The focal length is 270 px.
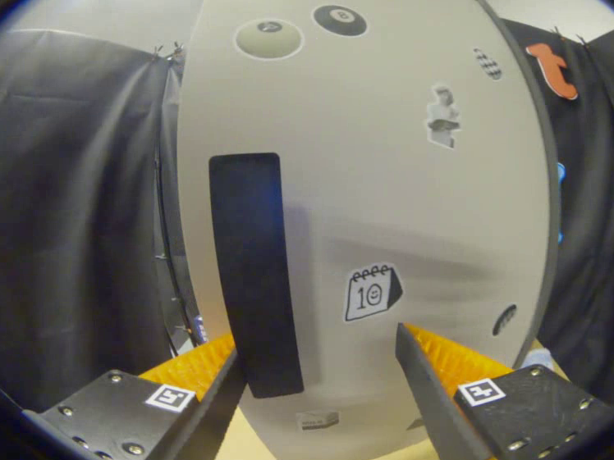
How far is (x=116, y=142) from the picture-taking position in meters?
0.67

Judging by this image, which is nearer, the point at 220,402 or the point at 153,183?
the point at 220,402

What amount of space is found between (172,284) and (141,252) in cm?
17.4

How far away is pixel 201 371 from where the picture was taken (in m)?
0.10

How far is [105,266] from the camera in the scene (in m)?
0.66

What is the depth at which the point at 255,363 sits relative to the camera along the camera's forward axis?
119 mm

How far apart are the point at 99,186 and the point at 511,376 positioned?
0.95m

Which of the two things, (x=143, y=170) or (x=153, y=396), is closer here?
(x=153, y=396)

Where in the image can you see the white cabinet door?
[370, 192]

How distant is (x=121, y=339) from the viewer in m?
0.67

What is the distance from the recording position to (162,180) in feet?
2.65

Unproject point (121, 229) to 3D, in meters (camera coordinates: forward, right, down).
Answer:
(0.713, -0.597, -0.001)

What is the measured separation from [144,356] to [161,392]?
95.6cm

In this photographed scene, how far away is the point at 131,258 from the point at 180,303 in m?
0.25

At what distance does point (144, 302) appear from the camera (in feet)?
2.50

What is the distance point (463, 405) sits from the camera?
61 millimetres

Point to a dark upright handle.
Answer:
(252, 274)

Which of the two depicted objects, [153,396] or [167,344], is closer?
[153,396]

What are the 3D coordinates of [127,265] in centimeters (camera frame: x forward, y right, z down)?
(72.7, -58.5, 13.1)
